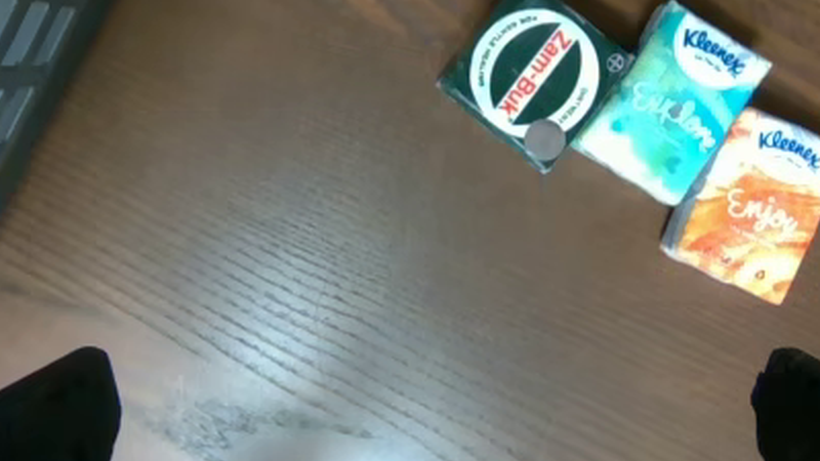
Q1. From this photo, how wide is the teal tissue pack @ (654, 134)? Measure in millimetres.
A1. 48 millimetres

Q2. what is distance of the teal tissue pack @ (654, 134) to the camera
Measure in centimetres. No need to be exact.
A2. Around 28 centimetres.

